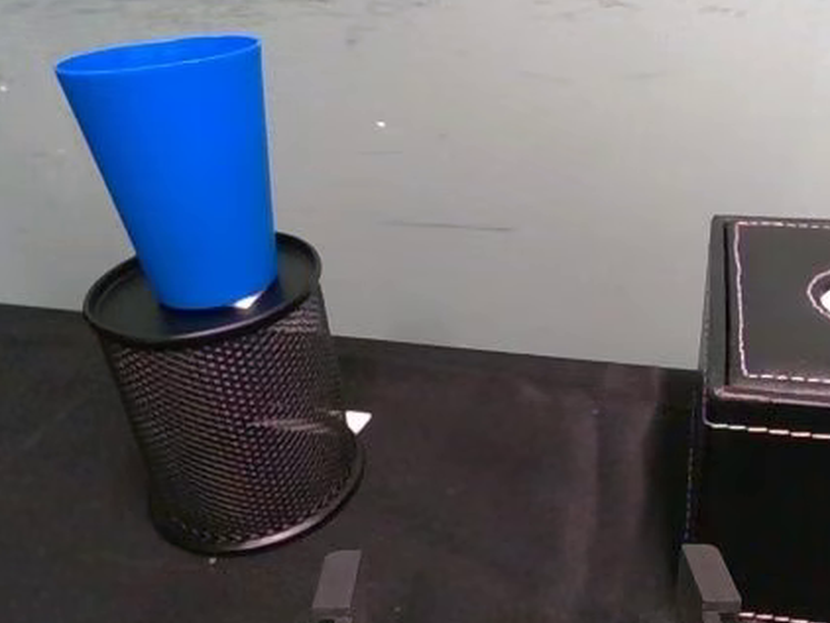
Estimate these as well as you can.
Taking its longest dimension, the blue cup measures about 93 millimeters.
